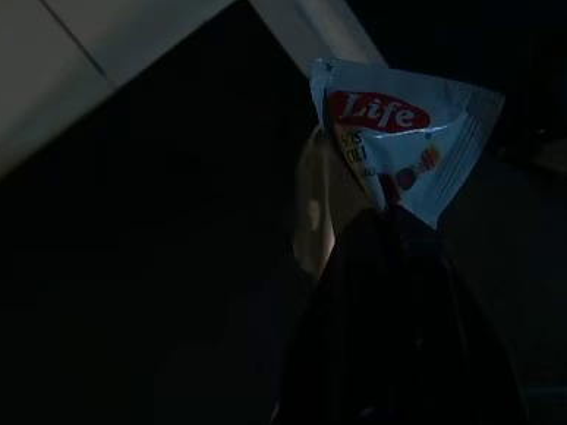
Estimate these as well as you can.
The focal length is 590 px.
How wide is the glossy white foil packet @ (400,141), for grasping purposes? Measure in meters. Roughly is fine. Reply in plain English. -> A gripper closing on the glossy white foil packet @ (400,141) needs an opening of about 0.04m.
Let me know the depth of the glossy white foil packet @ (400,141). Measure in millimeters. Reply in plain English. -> The glossy white foil packet @ (400,141) sits 118mm from the camera.
